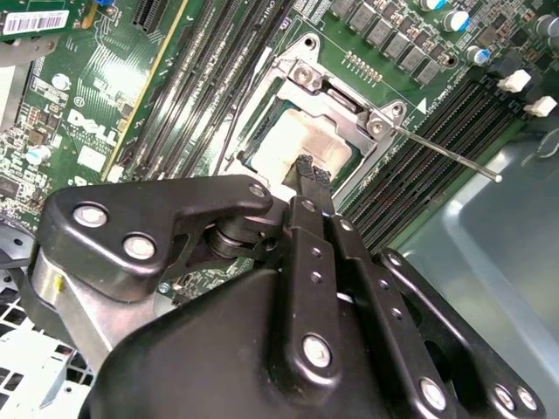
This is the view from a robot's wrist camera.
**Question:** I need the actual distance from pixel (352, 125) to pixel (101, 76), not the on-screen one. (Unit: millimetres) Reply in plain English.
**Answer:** From pixel (352, 125) to pixel (101, 76) it is 127 mm.

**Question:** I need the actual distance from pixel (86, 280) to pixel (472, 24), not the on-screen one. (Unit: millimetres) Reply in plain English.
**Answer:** From pixel (86, 280) to pixel (472, 24) it is 185 mm.

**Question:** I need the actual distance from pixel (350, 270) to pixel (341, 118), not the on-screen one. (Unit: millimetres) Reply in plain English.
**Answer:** From pixel (350, 270) to pixel (341, 118) it is 97 mm.

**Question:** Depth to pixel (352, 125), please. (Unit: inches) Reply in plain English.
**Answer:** In this image, the depth of pixel (352, 125) is roughly 6.9 in.

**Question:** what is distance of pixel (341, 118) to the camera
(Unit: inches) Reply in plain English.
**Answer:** Pixel (341, 118) appears at a camera distance of 6.8 in.

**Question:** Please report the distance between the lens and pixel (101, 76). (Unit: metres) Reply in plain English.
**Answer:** From the viewpoint of this photo, pixel (101, 76) is 0.170 m away.

